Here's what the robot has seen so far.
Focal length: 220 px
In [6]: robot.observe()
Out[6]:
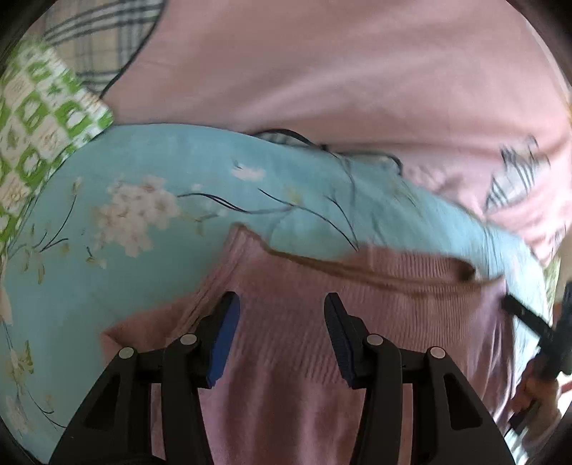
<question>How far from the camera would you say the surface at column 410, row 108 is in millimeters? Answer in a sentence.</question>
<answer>From where the picture was taken, the surface at column 410, row 108 is about 139 millimetres away.</answer>
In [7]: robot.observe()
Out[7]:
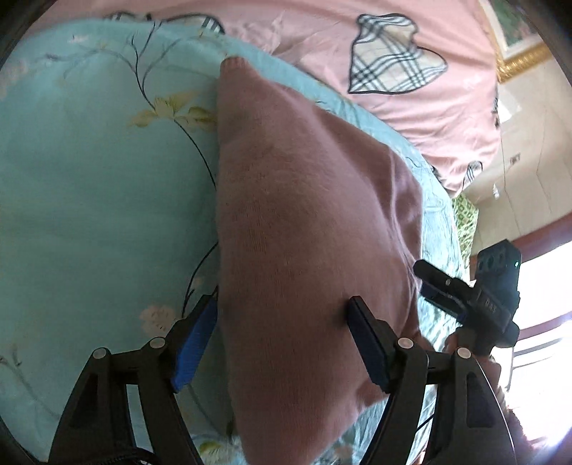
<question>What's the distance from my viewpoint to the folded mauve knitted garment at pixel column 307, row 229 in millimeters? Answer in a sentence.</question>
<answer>In this image, the depth of the folded mauve knitted garment at pixel column 307, row 229 is roughly 122 millimetres.</answer>
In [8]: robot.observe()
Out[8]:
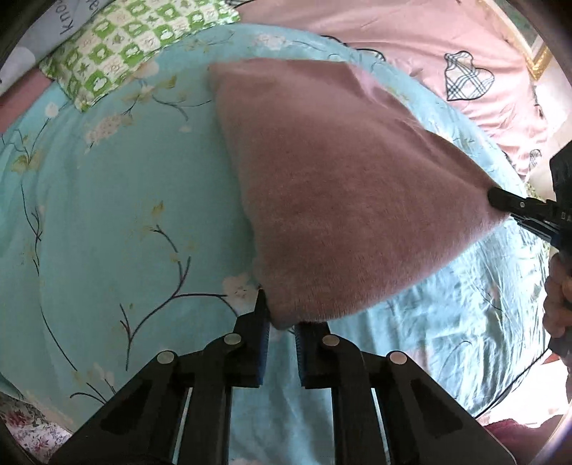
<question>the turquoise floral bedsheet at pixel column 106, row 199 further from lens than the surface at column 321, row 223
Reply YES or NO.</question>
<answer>YES</answer>
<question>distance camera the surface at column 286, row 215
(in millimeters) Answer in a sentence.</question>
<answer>The photo places the surface at column 286, row 215 at a depth of 115 millimetres.</answer>
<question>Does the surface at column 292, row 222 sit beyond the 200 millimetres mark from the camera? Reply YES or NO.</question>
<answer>NO</answer>
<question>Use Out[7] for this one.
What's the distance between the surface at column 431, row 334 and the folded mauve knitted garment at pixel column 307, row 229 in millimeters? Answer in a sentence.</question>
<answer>Between the surface at column 431, row 334 and the folded mauve knitted garment at pixel column 307, row 229, the distance is 397 millimetres.</answer>
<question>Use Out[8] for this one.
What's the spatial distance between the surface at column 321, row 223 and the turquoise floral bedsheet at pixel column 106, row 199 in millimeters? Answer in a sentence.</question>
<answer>The segment joining the surface at column 321, row 223 and the turquoise floral bedsheet at pixel column 106, row 199 has a length of 177 millimetres.</answer>
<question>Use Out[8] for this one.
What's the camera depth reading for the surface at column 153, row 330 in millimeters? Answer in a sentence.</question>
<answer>The depth of the surface at column 153, row 330 is 119 millimetres.</answer>
